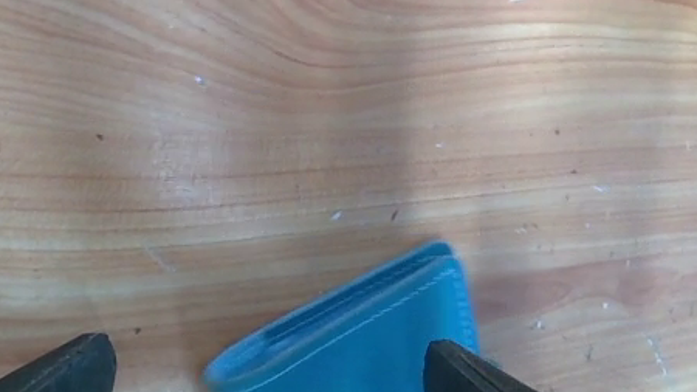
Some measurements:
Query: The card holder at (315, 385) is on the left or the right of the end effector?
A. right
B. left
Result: A.
